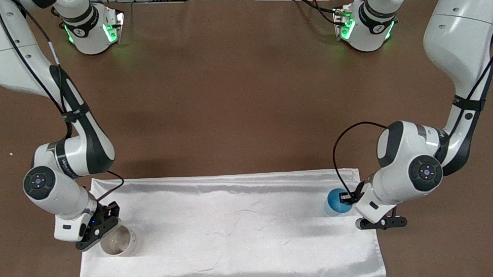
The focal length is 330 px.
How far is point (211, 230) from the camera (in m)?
1.034
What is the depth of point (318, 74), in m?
1.224
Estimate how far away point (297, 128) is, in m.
1.150
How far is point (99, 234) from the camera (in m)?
0.820
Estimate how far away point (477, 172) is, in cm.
109.6
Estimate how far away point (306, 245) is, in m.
1.012
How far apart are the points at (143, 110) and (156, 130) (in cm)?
9.6
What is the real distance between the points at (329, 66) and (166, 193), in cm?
74.6
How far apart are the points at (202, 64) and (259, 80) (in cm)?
22.1
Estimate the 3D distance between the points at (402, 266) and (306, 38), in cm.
86.1
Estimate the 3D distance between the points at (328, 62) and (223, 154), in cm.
53.6
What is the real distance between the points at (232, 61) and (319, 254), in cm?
73.8
